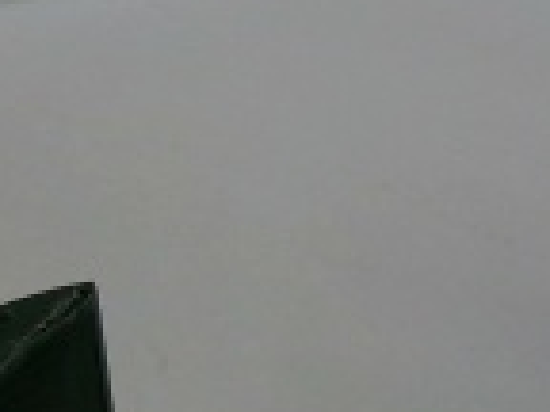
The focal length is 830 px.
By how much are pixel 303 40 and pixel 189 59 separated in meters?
0.042

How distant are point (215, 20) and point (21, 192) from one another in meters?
0.108

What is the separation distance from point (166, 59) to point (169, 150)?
0.191 feet

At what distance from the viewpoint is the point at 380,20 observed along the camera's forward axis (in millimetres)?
313

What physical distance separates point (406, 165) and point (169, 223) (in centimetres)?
6.9

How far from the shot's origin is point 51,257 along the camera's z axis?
0.784ft

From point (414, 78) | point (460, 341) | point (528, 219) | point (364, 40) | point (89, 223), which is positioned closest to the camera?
point (460, 341)

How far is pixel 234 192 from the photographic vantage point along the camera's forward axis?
24.8cm

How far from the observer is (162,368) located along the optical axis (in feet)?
0.659

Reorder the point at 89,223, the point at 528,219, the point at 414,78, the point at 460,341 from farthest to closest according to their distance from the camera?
the point at 414,78, the point at 89,223, the point at 528,219, the point at 460,341

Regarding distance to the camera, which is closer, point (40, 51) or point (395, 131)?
point (395, 131)

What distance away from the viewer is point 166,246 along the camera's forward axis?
0.234 m

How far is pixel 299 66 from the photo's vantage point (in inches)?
11.66

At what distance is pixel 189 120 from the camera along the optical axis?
0.923 ft

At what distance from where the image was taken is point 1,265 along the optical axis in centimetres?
24.1

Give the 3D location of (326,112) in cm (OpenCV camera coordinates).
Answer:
(1.7, -3.0, 27.1)

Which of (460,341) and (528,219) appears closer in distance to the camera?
(460,341)

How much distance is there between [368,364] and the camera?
0.623 feet

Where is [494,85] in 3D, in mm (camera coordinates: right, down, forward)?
(73, -40, 269)

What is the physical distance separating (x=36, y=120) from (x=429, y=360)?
169 mm

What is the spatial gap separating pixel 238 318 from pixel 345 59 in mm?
123

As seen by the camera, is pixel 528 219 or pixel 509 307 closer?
pixel 509 307

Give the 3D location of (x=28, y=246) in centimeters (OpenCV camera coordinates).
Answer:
(-6.6, 1.2, 24.5)
